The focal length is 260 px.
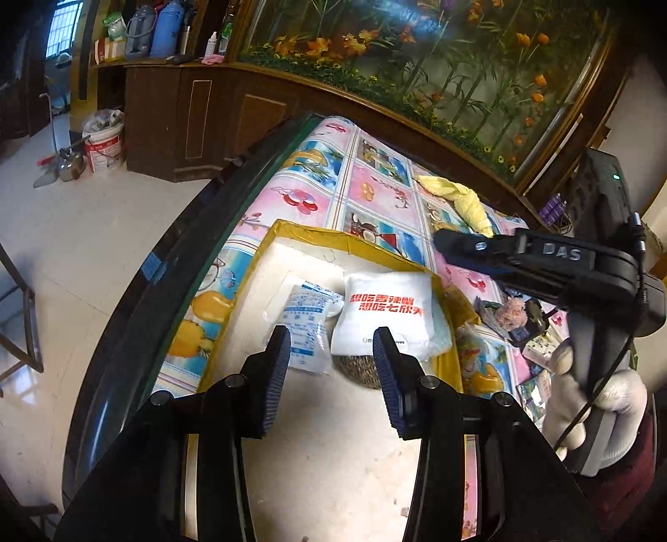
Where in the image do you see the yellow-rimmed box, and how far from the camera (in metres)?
[317,236], 0.247 metres

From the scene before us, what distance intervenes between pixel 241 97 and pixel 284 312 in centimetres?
131.3

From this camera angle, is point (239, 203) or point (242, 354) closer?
point (242, 354)

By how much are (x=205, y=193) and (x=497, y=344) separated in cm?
44.5

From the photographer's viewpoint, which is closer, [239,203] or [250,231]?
[250,231]

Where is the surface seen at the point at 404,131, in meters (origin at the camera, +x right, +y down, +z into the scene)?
(0.372, -0.705, 1.111)

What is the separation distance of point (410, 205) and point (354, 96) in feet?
3.109

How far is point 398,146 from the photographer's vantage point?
117.5cm

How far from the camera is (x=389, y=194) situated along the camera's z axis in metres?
0.432

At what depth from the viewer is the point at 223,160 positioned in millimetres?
1323

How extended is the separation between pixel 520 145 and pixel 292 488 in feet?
5.799

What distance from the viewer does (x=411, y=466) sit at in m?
0.164

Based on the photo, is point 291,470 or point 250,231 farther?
point 250,231

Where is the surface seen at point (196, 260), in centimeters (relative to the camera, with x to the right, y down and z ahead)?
(-12.6, -1.1, 21.8)

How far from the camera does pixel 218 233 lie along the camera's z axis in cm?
24.7

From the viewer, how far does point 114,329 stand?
152 mm

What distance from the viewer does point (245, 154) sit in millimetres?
358

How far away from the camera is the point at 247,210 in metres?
0.281
